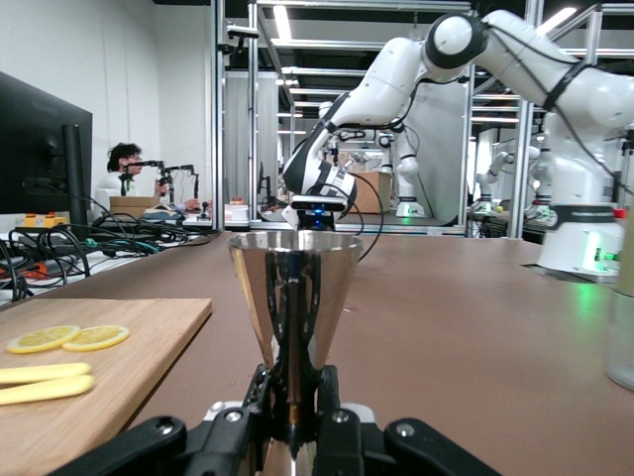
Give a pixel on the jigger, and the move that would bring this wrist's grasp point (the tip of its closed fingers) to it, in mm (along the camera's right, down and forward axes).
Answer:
(295, 288), offset (3, -49, -50)

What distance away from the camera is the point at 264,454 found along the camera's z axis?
0.14 metres

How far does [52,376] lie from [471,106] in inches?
88.22

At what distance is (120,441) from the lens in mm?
104

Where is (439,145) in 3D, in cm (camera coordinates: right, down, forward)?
(83.4, -67.9, 268.4)

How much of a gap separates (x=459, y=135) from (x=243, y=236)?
7.878 feet

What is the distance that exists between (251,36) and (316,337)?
1471mm

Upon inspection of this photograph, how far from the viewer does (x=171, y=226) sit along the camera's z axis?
138.2 cm

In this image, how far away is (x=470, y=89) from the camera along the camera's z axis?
2.11m

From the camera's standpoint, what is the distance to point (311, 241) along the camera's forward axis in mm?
153

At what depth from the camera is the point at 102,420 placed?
0.815ft

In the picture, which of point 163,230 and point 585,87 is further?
point 163,230

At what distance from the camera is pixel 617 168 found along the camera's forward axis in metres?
0.78

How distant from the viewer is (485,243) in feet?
4.47

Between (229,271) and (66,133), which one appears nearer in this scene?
(229,271)

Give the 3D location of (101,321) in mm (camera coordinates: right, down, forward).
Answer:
(-249, 90, 433)

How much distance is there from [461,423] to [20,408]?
0.31 metres

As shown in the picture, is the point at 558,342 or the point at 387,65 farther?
the point at 387,65
